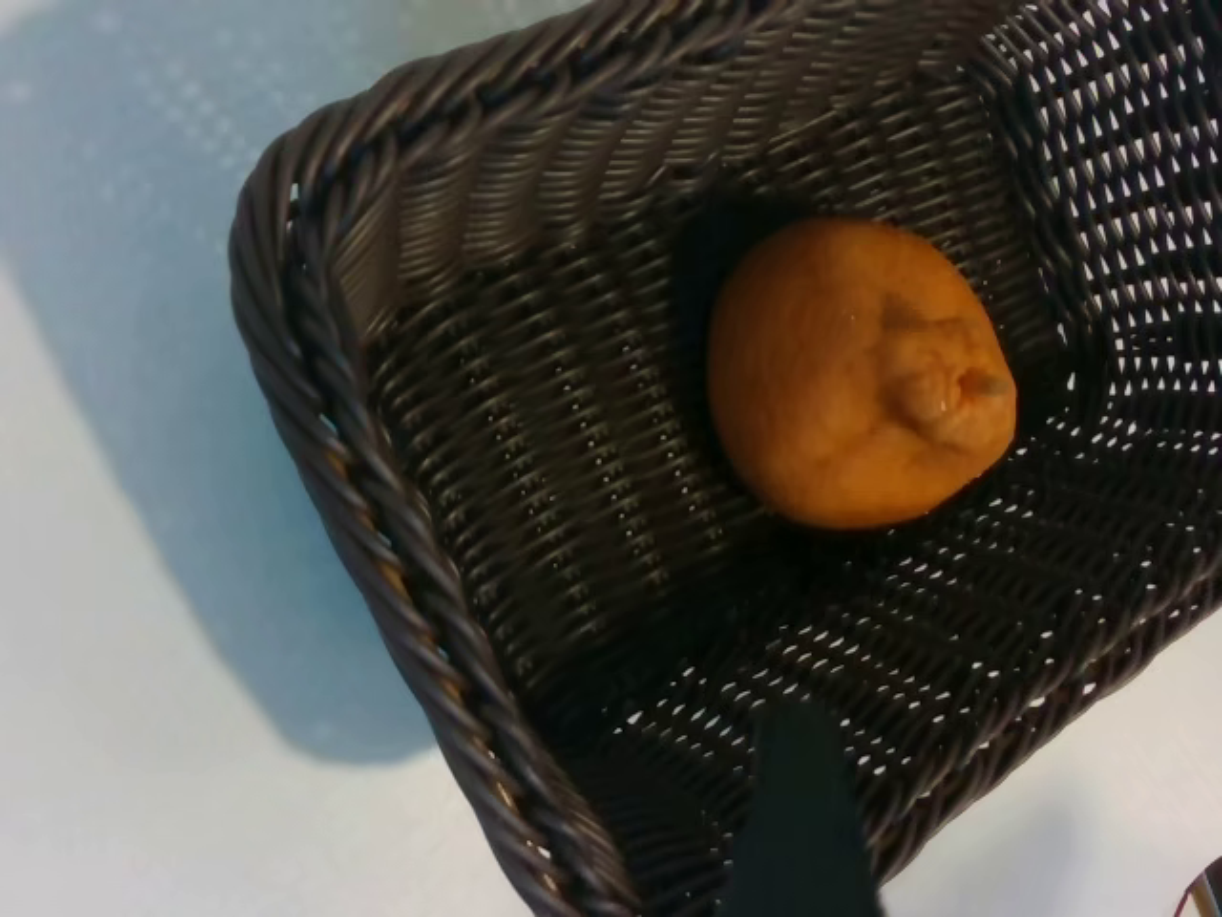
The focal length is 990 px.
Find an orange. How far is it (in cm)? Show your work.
Position in the image: (860, 373)
Edge pixels: (780, 231), (922, 515)
Span in pixels = sqrt((922 - 780)^2 + (515 - 231)^2) = 318 px
Physical span: about 10.1 cm
Distance from the camera = focal length * physical span / span in pixels = 990 * 10.1 / 318 = 31.4 cm
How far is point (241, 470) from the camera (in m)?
0.269
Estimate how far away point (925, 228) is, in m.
0.360
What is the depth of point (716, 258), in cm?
32.4
